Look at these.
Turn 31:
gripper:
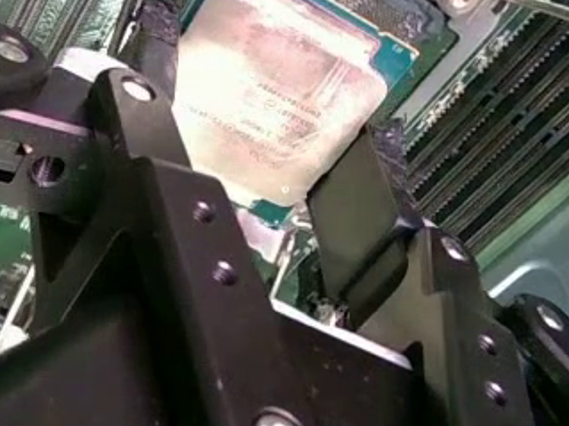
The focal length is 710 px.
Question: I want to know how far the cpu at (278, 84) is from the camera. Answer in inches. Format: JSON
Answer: {"answer_in": 5.5}

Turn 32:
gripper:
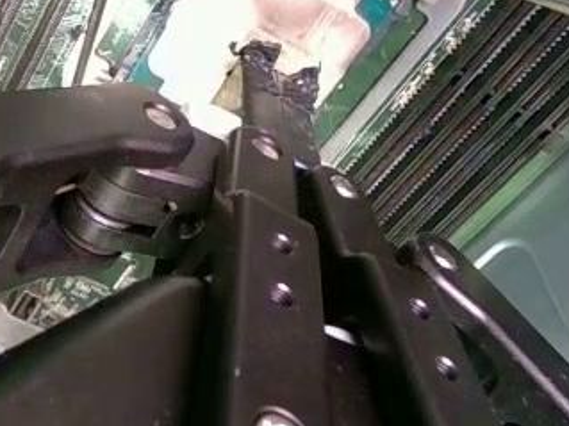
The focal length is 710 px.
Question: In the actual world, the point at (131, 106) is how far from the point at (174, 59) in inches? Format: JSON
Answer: {"answer_in": 2.5}

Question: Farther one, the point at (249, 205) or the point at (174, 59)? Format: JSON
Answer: {"answer": "point at (174, 59)"}

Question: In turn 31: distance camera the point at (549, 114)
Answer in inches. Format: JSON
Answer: {"answer_in": 7.2}

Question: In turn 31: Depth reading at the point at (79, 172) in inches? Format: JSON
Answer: {"answer_in": 4.0}

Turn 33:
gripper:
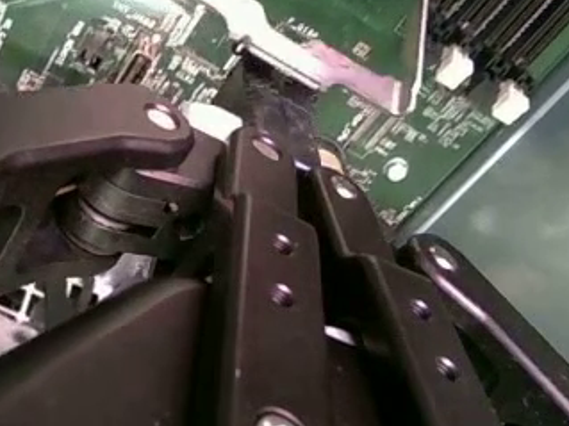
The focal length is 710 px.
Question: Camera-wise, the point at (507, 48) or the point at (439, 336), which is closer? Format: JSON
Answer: {"answer": "point at (439, 336)"}

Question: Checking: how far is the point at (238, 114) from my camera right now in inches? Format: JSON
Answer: {"answer_in": 5.8}

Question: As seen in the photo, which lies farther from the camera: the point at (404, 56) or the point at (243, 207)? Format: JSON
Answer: {"answer": "point at (404, 56)"}

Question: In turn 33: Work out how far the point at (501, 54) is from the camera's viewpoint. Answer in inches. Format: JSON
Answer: {"answer_in": 7.9}

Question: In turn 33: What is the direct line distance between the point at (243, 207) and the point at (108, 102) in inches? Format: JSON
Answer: {"answer_in": 1.1}

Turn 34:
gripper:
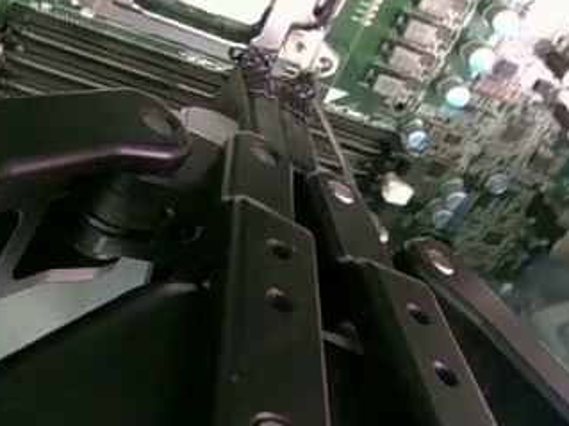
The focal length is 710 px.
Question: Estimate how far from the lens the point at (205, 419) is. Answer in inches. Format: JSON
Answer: {"answer_in": 2.6}

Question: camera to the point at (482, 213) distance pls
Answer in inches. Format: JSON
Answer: {"answer_in": 11.1}

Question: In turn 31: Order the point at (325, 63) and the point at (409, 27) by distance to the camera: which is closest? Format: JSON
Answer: {"answer": "point at (325, 63)"}

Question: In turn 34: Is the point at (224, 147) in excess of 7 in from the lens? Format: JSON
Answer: {"answer": false}

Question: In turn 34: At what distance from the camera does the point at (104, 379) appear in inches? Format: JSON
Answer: {"answer_in": 2.8}

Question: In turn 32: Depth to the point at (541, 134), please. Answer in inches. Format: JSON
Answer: {"answer_in": 7.7}

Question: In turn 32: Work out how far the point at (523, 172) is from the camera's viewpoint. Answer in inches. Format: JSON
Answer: {"answer_in": 7.9}

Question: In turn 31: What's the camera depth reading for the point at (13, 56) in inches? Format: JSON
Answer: {"answer_in": 3.9}

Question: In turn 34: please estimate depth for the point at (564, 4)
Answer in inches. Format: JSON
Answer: {"answer_in": 9.1}

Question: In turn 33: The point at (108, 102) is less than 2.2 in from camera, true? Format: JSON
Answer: {"answer": false}

